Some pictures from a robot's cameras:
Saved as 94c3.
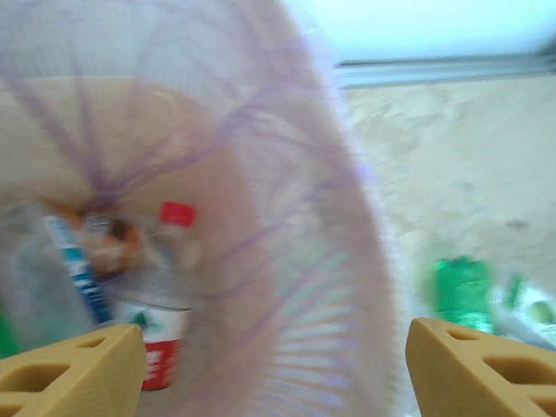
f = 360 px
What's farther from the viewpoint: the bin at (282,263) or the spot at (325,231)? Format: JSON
{"answer": "bin at (282,263)"}
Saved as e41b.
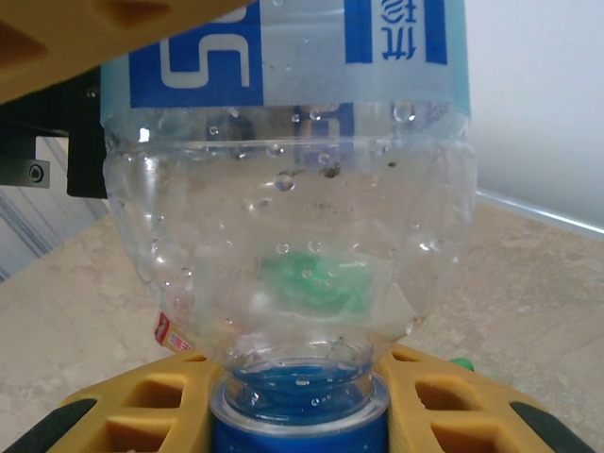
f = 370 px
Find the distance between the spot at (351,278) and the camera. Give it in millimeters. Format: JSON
{"answer_mm": 73}
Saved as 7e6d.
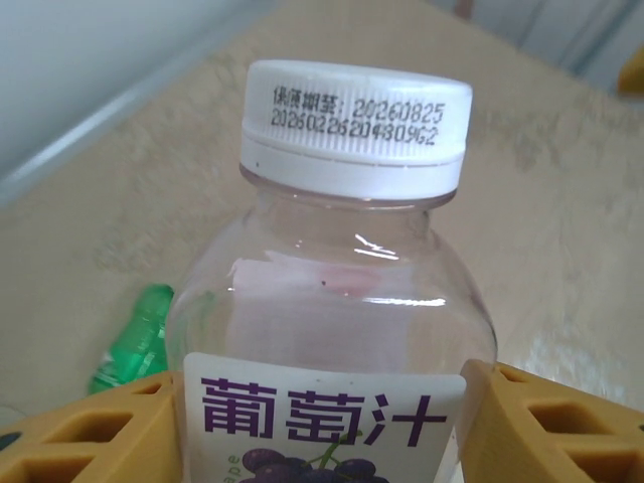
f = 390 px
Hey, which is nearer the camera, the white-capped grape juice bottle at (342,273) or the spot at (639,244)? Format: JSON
{"answer": "white-capped grape juice bottle at (342,273)"}
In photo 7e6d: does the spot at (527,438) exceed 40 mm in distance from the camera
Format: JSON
{"answer": true}
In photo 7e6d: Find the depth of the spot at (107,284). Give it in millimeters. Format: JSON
{"answer_mm": 430}
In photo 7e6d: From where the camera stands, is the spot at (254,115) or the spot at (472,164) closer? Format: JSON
{"answer": "spot at (254,115)"}
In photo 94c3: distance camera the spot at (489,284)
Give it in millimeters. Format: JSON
{"answer_mm": 428}
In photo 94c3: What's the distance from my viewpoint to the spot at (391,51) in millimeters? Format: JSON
{"answer_mm": 666}
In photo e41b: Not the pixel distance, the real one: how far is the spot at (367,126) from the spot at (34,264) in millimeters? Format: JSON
{"answer_mm": 672}
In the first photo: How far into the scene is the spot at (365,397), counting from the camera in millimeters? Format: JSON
{"answer_mm": 107}
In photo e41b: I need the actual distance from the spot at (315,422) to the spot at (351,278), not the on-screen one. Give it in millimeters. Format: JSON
{"answer_mm": 26}
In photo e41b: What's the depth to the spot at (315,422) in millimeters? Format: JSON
{"answer_mm": 61}
